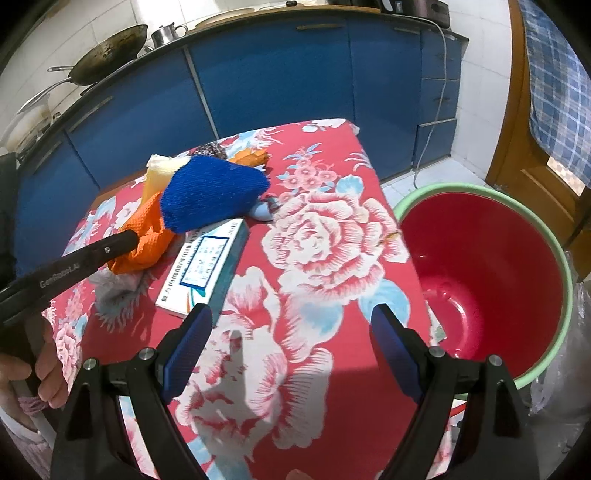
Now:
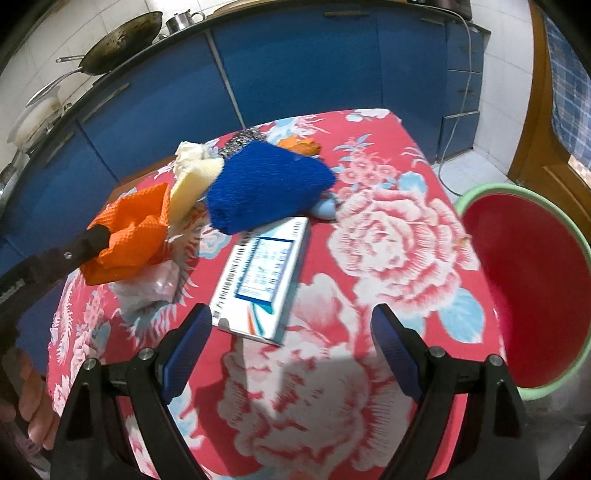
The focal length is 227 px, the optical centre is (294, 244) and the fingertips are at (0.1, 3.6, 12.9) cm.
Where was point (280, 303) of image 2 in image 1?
[211, 288]
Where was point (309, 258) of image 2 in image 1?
[245, 253]
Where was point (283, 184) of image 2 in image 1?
[219, 190]
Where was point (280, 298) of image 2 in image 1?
[212, 284]
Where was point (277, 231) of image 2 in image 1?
[217, 230]
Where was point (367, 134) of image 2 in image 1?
[318, 143]
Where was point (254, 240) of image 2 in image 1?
[199, 238]
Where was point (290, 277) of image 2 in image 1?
[221, 267]
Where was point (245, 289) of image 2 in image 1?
[187, 278]
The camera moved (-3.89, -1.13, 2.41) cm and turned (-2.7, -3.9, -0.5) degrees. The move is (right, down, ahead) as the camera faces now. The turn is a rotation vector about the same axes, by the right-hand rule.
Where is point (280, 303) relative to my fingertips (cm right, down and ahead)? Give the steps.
Same point in image 1: (211, 288)
Lens distortion: too large to triangulate
Estimated depth ≈ 12.8 cm
Right of the camera = (x − centre x) × depth / focal length = (280 − 294) × 12.8 / 227 = -0.8 cm
Down from the camera = (y − centre y) × depth / focal length = (303 − 244) × 12.8 / 227 = 3.3 cm
From the fingertips = (right, down, depth) − fingertips = (-0.8, 3.3, 12.8) − (0.1, 3.6, 12.9) = (-0.9, -0.3, -0.1) cm
Is that point where the fingertips would close? yes
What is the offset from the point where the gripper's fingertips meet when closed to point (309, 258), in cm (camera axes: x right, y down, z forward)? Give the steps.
Same point in image 1: (245, 253)
Lens distortion: small
With the camera's turn undone = (245, 253) rotated by (2.7, 3.9, 0.5) degrees = (261, 242)
Disparity in x = 261 − 309 = -48 px
Pixels from centre = 261 − 294 = -33 px
Depth = (focal length × move right − pixels from centre × move ahead) / disparity = (227 × (-3.89) − (-33) × 2.41) / (-48) = (-883.03 − (-79.53)) / (-48) = -803.5 / (-48) = 16.7 cm
Right of the camera = (x − centre x) × depth / focal length = (309 − 294) × 16.7 / 227 = 1.1 cm
Down from the camera = (y − centre y) × depth / focal length = (258 − 244) × 16.7 / 227 = 1.0 cm
From the fingertips = (right, down, depth) − fingertips = (1.1, 1.0, 16.7) − (0.1, 3.6, 12.9) = (1.0, -2.6, 3.8) cm
Is that point where the fingertips would close? no
